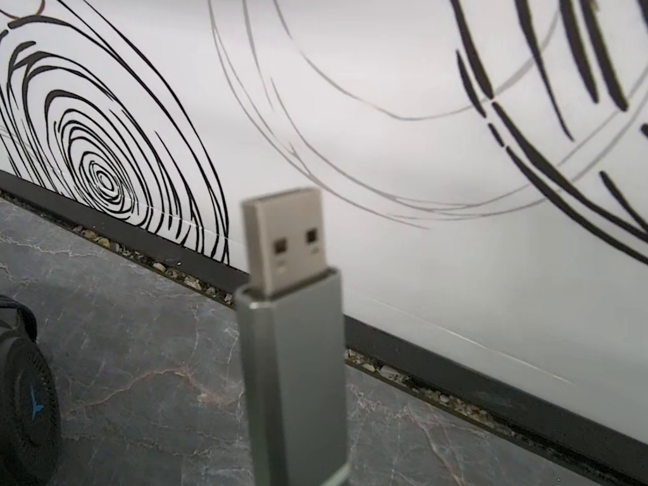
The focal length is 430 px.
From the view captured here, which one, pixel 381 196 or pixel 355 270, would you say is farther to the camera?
pixel 355 270

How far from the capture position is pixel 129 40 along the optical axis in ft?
0.890

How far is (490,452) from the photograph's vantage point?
0.236 meters

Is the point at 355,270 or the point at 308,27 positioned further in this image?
the point at 355,270

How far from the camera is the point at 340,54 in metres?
0.204

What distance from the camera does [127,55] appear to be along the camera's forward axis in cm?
28.1

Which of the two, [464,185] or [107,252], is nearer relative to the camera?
[464,185]

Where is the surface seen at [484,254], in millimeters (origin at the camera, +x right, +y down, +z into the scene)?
(85, 6, 232)

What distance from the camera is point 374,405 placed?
0.258m

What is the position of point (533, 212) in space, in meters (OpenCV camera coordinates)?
(0.098, -0.013, 0.204)

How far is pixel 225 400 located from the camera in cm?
26.4

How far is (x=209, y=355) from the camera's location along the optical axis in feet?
0.940

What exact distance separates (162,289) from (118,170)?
0.401 ft

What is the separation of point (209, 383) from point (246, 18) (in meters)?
0.204

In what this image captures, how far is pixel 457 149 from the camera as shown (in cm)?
20.4

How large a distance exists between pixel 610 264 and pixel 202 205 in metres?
0.274

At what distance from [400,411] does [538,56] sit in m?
0.187

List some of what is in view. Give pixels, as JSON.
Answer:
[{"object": "usb plug", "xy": [290, 332]}]
